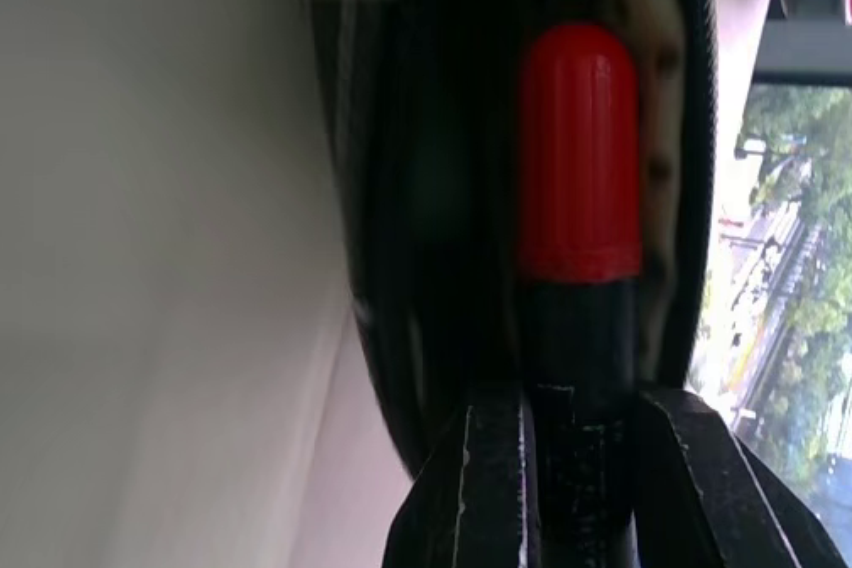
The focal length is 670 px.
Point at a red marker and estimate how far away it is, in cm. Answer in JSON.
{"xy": [575, 154], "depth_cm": 8.4}
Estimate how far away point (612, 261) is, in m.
0.087
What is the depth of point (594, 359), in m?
0.088
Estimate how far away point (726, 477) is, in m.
0.069
